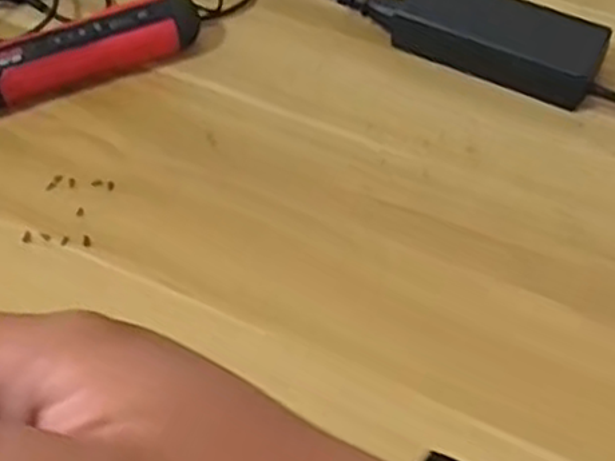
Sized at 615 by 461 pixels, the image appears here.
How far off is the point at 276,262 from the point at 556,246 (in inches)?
6.13

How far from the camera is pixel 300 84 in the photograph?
1.847 ft

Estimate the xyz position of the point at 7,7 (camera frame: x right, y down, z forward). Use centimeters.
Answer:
(-20.9, -15.5, 61.2)

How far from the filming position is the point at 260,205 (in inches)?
20.27

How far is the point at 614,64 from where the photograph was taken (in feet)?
1.862

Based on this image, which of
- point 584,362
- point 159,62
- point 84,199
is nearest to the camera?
point 584,362

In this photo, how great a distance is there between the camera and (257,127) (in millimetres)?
544

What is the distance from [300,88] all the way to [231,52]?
5.7 centimetres

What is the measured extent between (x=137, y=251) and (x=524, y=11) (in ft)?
0.932

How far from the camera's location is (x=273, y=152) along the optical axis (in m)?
0.534

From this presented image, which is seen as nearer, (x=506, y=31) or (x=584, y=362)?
(x=584, y=362)

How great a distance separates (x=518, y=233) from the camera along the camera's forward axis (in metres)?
0.502

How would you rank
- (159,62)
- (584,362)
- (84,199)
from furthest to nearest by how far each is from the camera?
(159,62), (84,199), (584,362)

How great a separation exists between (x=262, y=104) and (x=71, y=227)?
0.463ft

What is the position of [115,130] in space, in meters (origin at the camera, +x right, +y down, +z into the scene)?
(-0.118, -0.062, 0.545)

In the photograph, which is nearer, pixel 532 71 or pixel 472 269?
pixel 472 269

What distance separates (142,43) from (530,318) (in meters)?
0.289

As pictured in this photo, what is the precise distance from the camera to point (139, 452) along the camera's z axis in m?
0.166

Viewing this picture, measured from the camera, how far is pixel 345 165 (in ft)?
1.732

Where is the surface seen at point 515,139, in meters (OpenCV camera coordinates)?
(0.123, -0.054, 0.534)

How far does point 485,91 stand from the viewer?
1.827 feet

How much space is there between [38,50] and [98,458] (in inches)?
17.03

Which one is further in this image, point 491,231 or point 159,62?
point 159,62
